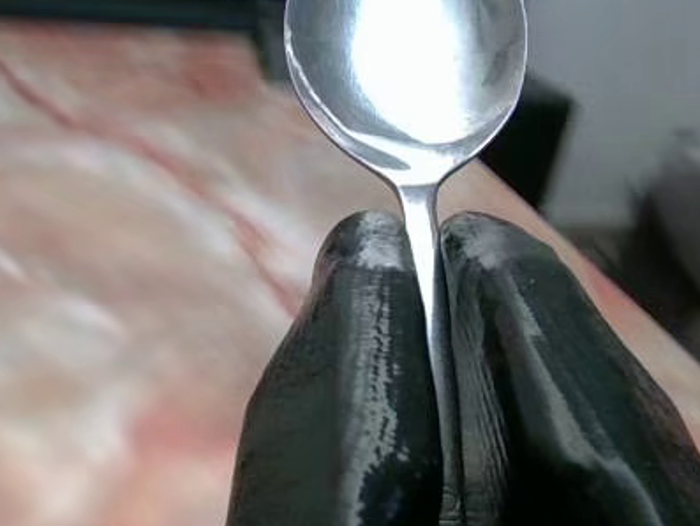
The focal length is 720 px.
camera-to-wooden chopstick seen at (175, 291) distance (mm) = Not in view
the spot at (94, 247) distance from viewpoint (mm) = 361
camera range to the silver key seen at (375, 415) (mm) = Not in this picture
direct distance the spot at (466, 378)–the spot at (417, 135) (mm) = 55
